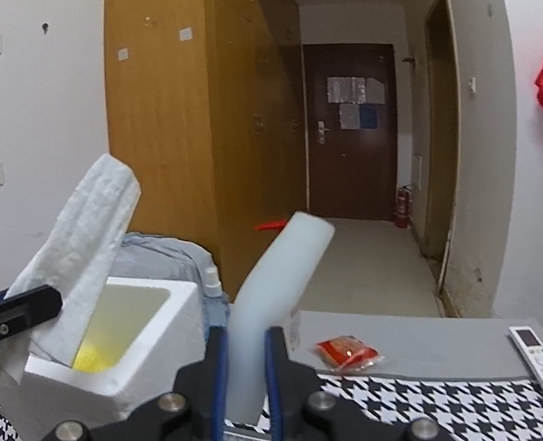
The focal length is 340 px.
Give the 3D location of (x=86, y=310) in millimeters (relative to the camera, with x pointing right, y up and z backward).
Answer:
(-100, -47, -159)

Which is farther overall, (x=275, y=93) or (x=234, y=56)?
(x=275, y=93)

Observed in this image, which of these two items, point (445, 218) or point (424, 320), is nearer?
point (424, 320)

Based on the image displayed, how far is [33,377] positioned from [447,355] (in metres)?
0.51

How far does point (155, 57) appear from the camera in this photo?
140.4cm

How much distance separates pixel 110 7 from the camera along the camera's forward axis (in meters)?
1.38

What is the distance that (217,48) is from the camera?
4.790ft

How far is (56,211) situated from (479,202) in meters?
1.99

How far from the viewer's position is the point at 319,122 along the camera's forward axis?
375.5 centimetres

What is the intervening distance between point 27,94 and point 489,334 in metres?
1.64

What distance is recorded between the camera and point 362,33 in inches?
131.71

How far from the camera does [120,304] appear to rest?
0.34m

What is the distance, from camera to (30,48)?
101.5cm

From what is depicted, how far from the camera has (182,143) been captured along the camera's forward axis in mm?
1493

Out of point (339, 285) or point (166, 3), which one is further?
point (339, 285)

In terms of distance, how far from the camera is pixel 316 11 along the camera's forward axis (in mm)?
3402

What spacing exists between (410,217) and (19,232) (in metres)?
3.53

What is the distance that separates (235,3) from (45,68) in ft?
3.53

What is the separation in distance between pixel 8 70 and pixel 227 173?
3.744 feet

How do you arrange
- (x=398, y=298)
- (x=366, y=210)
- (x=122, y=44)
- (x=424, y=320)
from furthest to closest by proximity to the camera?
(x=366, y=210) → (x=398, y=298) → (x=122, y=44) → (x=424, y=320)

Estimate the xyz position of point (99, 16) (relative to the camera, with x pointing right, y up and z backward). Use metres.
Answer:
(-0.863, 1.096, -1.370)

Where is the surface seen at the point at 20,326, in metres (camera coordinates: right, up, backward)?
(-0.121, -0.049, -0.124)

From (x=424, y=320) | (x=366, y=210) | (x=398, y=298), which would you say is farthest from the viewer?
(x=366, y=210)
